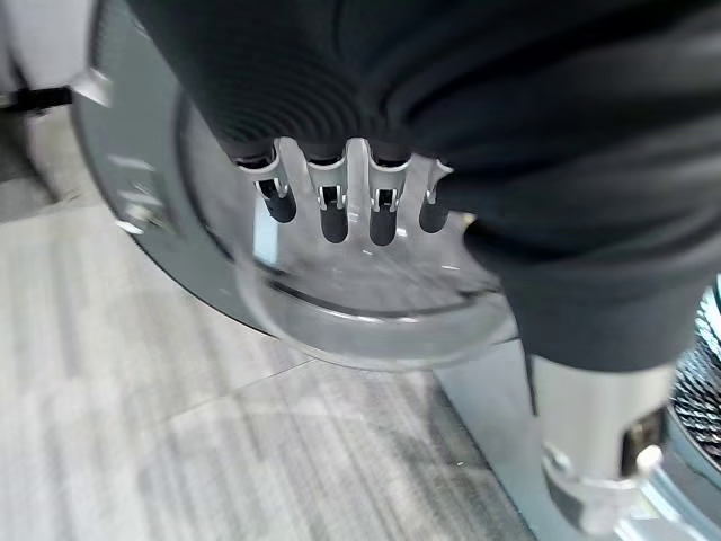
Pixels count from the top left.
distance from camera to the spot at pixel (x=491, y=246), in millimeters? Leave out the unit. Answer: 70
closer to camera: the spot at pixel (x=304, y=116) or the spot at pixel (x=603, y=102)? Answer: spot at pixel (x=603, y=102)
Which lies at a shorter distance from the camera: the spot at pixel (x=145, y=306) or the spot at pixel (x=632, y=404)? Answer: spot at pixel (x=632, y=404)
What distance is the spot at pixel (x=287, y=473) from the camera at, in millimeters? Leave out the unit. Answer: 509
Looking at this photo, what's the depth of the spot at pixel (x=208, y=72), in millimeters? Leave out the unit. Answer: 70
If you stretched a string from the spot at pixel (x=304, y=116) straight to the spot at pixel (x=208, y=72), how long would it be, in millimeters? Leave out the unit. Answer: 20
